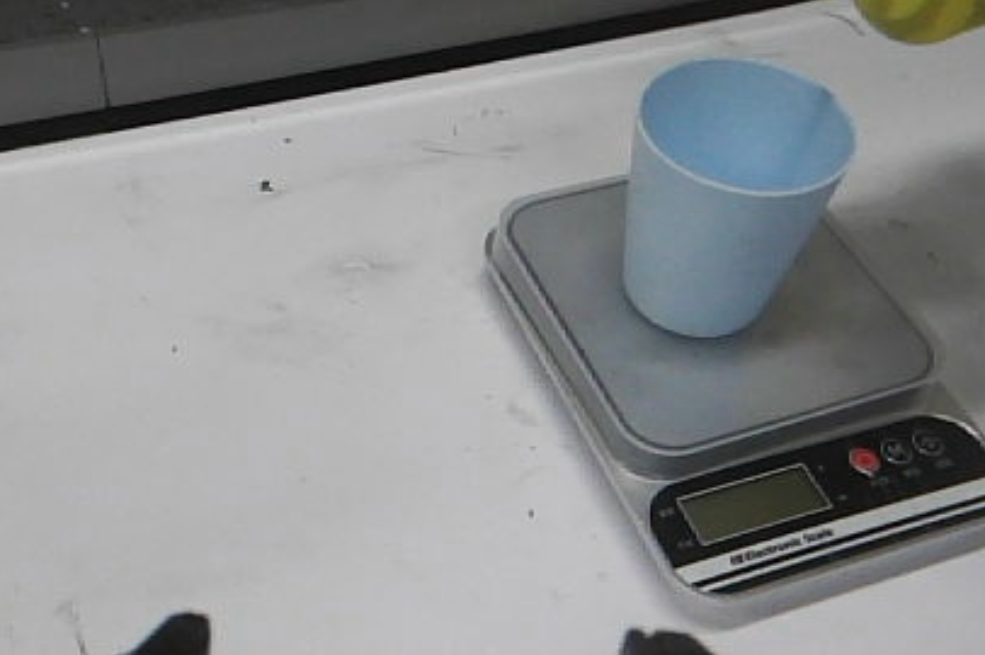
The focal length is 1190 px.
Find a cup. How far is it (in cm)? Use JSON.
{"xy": [746, 144], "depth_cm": 44.4}
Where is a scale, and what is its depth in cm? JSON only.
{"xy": [794, 462], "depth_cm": 44.5}
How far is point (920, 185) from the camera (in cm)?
59.1
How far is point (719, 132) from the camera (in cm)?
44.5
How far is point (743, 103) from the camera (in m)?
0.440
